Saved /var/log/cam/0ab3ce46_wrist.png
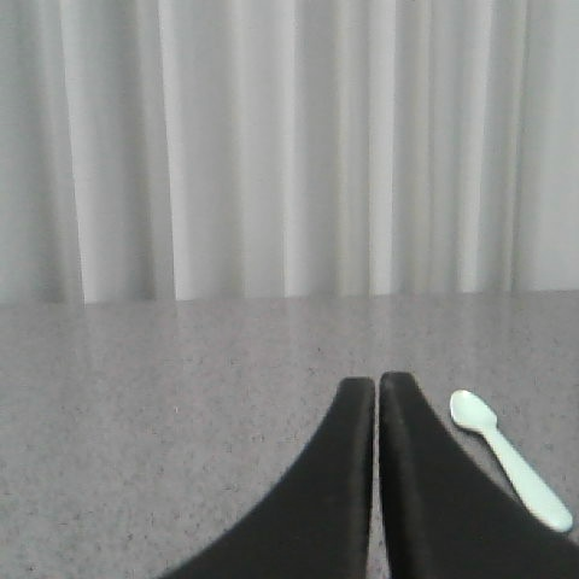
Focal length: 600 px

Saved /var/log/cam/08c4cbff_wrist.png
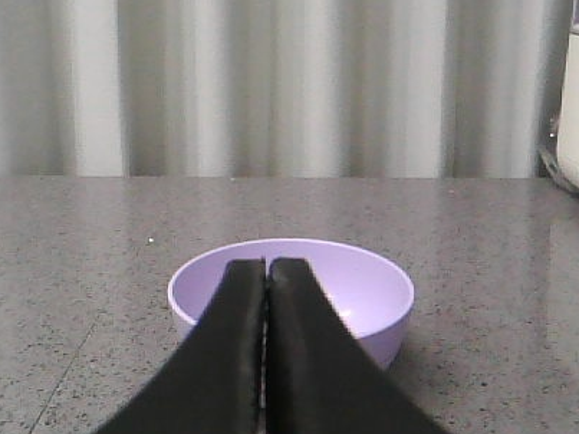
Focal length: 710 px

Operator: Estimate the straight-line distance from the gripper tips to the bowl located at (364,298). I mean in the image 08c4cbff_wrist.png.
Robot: 31.8 cm
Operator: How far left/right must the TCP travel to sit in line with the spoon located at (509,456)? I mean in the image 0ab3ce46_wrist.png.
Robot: right by 9.4 cm
